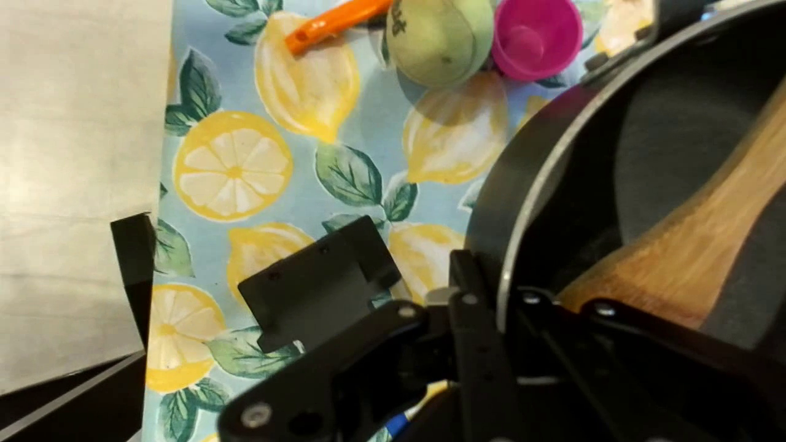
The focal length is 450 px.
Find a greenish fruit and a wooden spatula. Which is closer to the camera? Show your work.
Greenish fruit: at (440, 29), depth ≈ 25.5 cm
Wooden spatula: at (661, 275), depth ≈ 14.7 cm
Compare the depths: 14.7 < 25.5
Closer to the camera: wooden spatula
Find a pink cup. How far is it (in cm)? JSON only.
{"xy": [538, 31], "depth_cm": 31.5}
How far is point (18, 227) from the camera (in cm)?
103.8
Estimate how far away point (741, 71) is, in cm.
16.0
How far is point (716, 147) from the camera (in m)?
0.183
